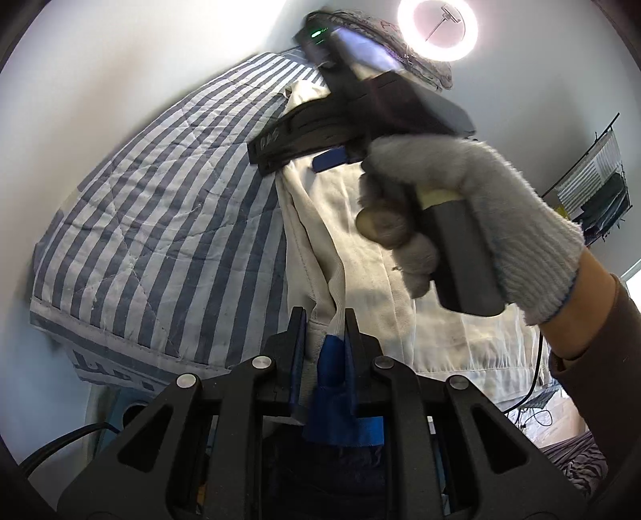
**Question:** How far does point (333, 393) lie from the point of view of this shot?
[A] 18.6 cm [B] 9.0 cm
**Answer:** [B]

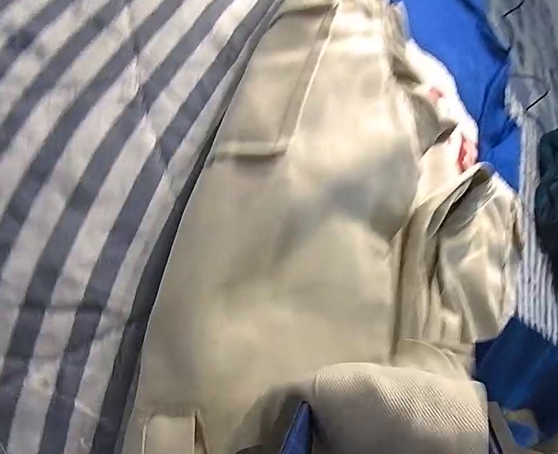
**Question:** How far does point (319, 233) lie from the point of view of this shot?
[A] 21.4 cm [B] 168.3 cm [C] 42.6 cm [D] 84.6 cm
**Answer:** [A]

